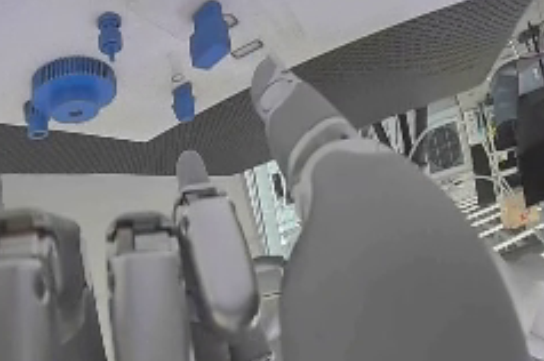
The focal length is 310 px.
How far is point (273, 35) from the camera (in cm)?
21.5
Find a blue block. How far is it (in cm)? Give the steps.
Pixel: (209, 44)
Opposite edges: (210, 1), (210, 67)
Apparent size = 67 - 1 = 66 px
True size: about 3.3 cm
Depth = focal length * true size / apparent size = 310 * 3.3 / 66 = 15.5 cm
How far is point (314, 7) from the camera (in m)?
0.196
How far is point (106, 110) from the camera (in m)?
0.255
